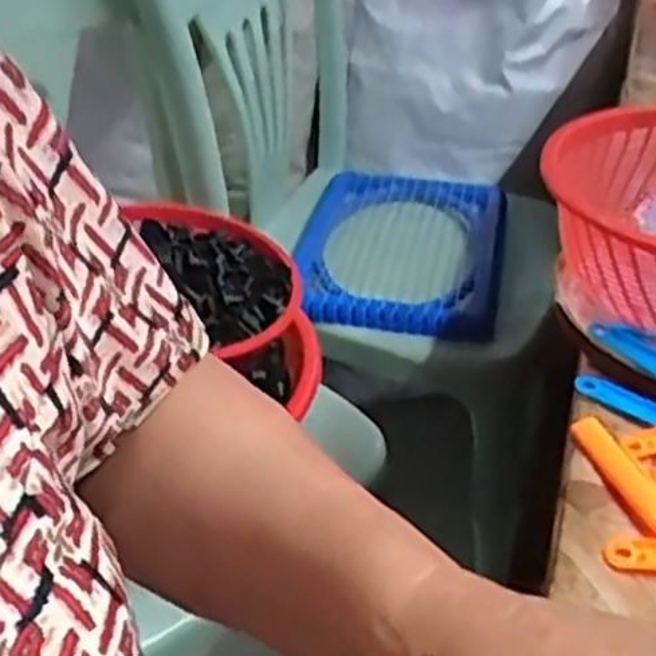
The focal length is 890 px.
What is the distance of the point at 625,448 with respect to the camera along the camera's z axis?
43.5cm

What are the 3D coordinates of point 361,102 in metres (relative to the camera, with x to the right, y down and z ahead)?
(0.050, -0.333, 1.324)

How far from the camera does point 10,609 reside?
21.4cm

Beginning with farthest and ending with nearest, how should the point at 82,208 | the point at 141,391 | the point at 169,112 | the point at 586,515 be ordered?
the point at 169,112 > the point at 586,515 > the point at 141,391 > the point at 82,208

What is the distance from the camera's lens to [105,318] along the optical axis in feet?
1.048

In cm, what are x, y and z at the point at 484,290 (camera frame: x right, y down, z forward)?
(18.2, -4.4, 103.2)

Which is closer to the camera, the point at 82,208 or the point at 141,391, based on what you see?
the point at 82,208

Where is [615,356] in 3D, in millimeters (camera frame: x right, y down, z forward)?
(155, 15, 476)

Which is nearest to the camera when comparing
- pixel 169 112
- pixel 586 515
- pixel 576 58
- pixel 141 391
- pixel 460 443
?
pixel 141 391

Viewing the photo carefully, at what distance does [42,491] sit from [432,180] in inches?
39.81

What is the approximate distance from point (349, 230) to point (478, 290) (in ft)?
0.749

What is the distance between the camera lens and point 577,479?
422 mm

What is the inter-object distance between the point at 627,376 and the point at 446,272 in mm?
636

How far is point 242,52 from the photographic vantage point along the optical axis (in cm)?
99.2

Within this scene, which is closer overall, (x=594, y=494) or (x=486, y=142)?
(x=594, y=494)

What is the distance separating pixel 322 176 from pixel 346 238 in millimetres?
117

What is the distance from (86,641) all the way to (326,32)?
1.076 meters

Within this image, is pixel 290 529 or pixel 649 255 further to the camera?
pixel 649 255

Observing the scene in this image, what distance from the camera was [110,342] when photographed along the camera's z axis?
325 mm

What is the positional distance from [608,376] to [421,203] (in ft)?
2.454

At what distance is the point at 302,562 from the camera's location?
11.60 inches

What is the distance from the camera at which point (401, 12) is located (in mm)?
1224

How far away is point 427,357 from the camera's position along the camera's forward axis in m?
0.967
